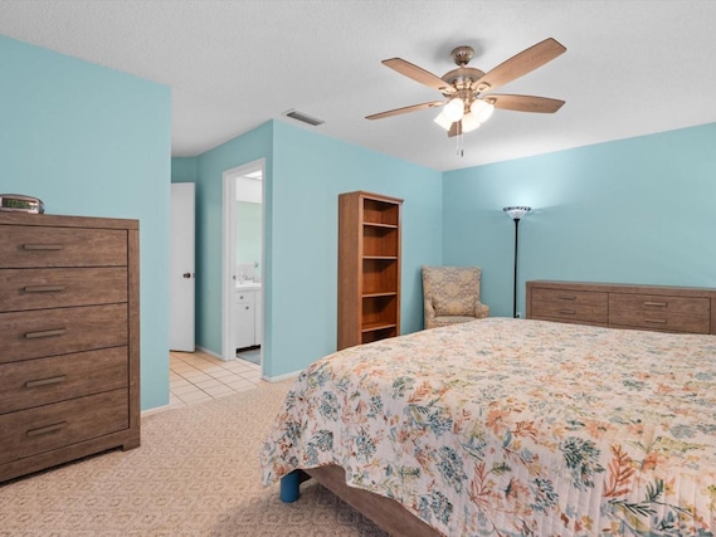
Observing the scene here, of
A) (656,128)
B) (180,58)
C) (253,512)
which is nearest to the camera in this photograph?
(253,512)

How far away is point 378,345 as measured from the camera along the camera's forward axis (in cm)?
199

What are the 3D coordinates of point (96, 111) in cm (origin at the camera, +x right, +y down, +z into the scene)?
(-171, -103, 261)

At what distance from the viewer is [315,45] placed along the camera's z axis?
2.27 m

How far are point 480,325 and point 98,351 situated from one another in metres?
2.26

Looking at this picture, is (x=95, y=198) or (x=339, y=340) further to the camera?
(x=339, y=340)

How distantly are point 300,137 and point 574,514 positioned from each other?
11.6 feet

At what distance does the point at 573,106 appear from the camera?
10.0ft

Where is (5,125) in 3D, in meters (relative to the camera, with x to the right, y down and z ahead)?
(-2.01, -0.82, 2.30)

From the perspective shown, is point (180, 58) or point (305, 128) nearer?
point (180, 58)

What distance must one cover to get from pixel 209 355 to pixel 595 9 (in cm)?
460

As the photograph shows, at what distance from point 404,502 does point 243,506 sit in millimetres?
934

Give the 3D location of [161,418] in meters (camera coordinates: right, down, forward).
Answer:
(-1.40, 1.07, 2.84)

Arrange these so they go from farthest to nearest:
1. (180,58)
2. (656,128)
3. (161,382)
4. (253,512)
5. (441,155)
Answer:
(441,155) > (656,128) > (161,382) > (180,58) > (253,512)

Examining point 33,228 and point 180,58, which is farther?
point 180,58

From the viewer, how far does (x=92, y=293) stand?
2.21 metres

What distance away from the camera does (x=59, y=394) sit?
2.11m

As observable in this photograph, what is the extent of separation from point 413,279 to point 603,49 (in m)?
3.25

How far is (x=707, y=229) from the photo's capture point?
11.2ft

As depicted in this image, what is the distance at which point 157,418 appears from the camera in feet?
9.31

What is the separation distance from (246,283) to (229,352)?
3.34ft

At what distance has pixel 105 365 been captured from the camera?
7.38ft

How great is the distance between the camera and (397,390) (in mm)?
1420
